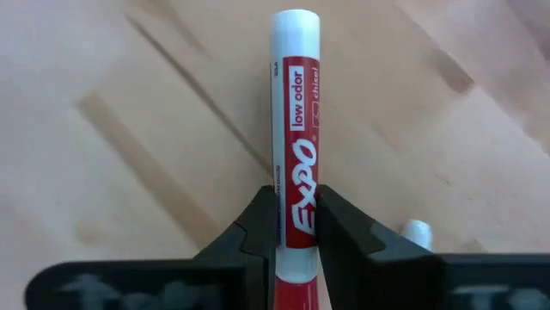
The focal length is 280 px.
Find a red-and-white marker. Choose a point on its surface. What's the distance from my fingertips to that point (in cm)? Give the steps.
Where the fingertips would meet: pixel (300, 200), depth ≈ 10.9 cm
Red-and-white marker: pixel (295, 22), depth ≈ 9.0 cm
Forward = object depth - fingertip depth = 9.0 - 10.9 = -1.9 cm
Right of the fingertips ≈ -0.4 cm
Down from the fingertips ≈ -6.0 cm
Straight-line distance = √(forward² + right² + down²) = √((-1.9)² + (-0.4)² + (-6.0)²) = 6.3 cm
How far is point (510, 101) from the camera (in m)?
0.11
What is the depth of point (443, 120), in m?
0.11
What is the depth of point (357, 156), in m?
0.12
